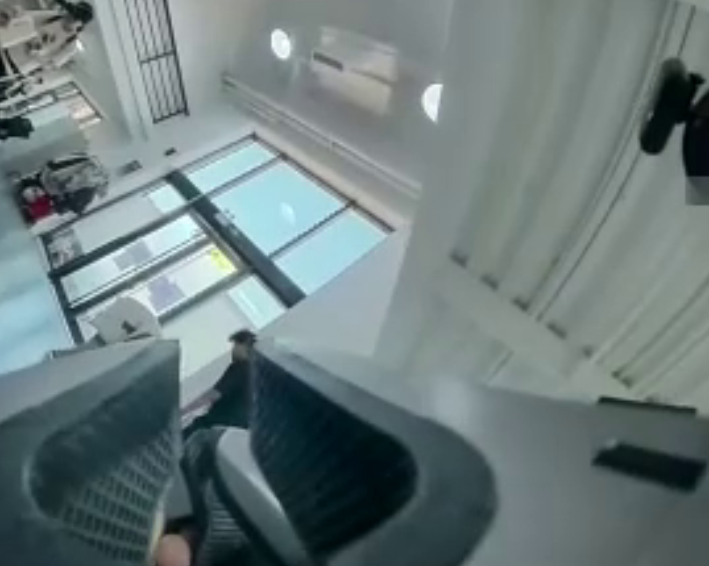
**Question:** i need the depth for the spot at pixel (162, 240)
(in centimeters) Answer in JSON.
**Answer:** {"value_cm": 571.1}

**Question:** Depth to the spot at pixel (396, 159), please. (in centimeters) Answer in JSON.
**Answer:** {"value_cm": 634.4}

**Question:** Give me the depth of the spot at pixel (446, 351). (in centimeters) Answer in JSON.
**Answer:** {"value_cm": 362.1}

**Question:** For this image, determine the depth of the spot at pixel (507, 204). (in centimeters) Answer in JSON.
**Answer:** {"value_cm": 237.2}

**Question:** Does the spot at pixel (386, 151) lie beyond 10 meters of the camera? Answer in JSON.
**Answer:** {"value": false}

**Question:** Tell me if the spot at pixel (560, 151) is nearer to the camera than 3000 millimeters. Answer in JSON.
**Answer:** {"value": true}

